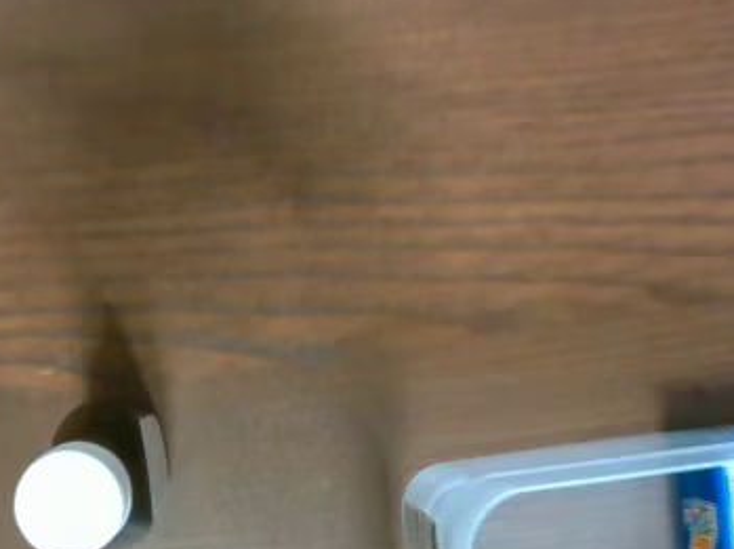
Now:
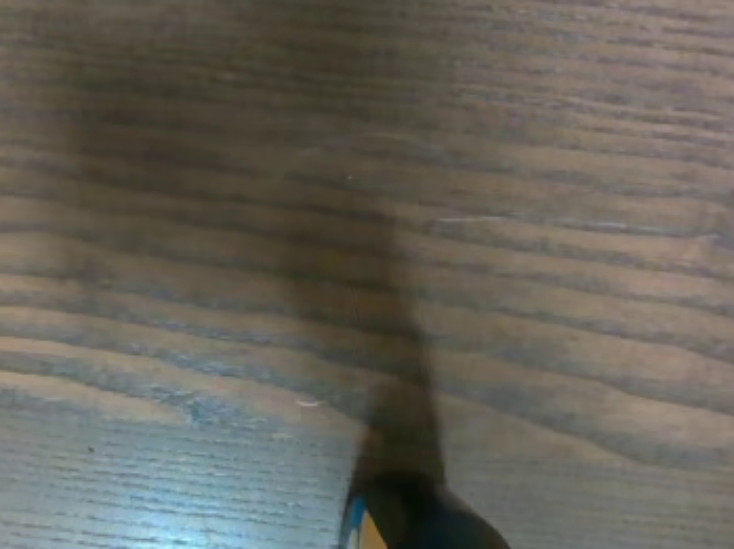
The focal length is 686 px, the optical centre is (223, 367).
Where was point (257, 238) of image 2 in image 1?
out of view
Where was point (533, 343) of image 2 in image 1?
[191, 296]
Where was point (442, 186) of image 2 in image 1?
[104, 205]
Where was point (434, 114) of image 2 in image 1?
[87, 160]
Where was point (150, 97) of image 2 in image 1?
out of view
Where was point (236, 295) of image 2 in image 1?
out of view
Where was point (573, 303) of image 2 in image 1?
[211, 263]
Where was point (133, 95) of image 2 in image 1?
out of view
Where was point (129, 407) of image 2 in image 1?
out of view
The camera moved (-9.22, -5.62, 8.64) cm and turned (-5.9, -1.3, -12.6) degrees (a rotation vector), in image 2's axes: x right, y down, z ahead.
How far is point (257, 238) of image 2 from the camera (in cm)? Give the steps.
In image 1: out of view, so can't triangulate
Estimated depth: about 21.0 cm
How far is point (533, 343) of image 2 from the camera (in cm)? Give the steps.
In image 1: (191, 296)
Lens distortion: small
With the camera's turn undone = (191, 296) rotated by (5.9, 1.3, 12.6) degrees = (230, 221)
Shift in x = 230 - 533 = -303 px
Pixels from centre = 230 - 223 = 7 px
Depth = (focal length * move right - pixels from centre * move ahead) / shift = (686 * (-9.22) - 7 * 8.64) / (-303) = (-6324.92 - 60.48) / (-303) = -6385.4 / (-303) = 21.1 cm
